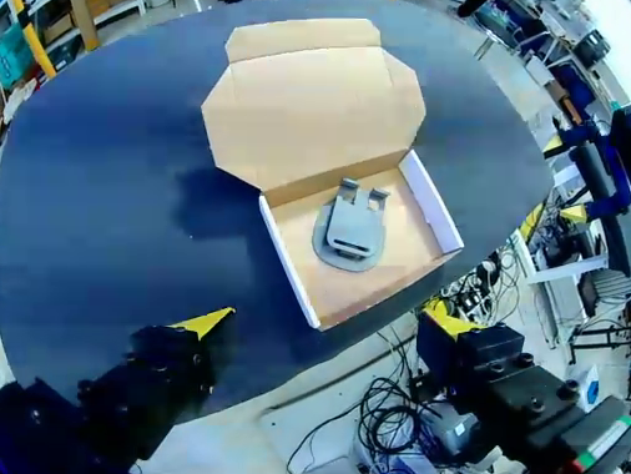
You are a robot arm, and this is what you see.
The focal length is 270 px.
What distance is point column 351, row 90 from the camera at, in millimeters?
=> 259 millimeters.
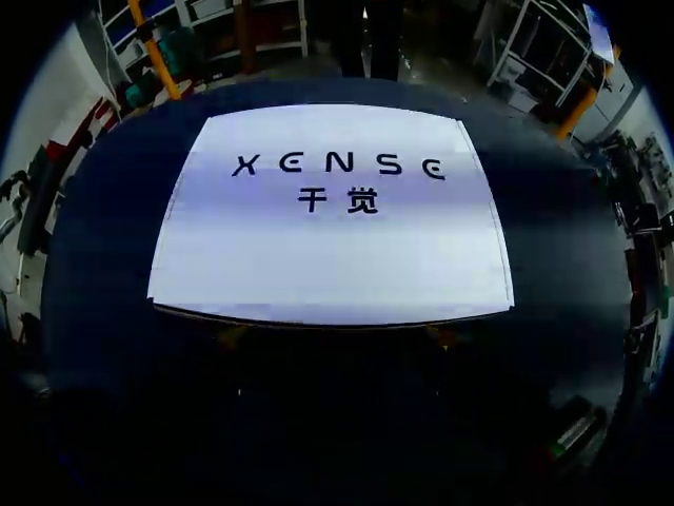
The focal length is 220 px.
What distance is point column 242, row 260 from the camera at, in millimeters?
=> 136 millimeters.
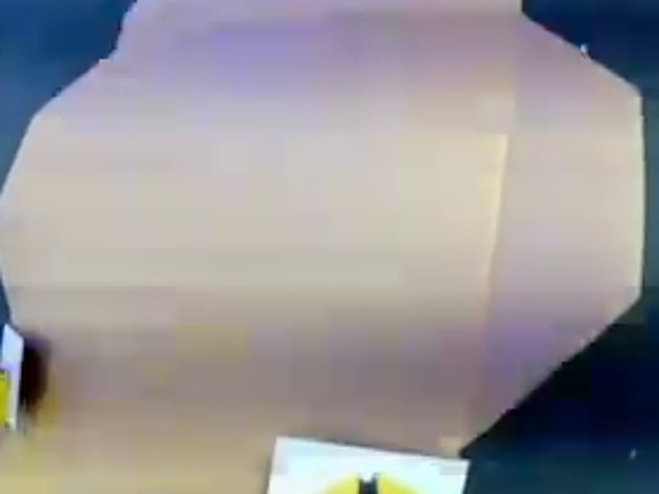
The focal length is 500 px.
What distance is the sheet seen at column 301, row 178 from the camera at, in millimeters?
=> 149 millimeters.
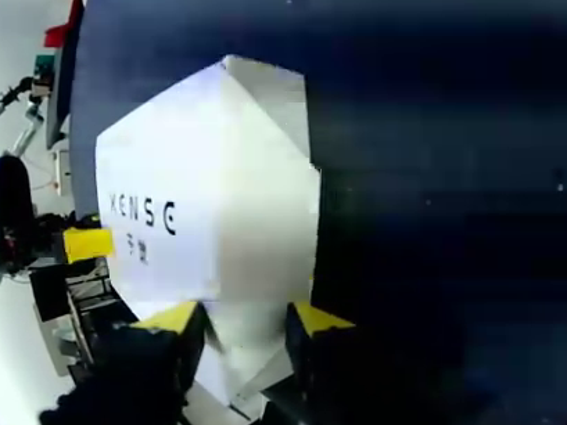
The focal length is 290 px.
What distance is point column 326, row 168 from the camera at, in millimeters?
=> 118 millimeters.
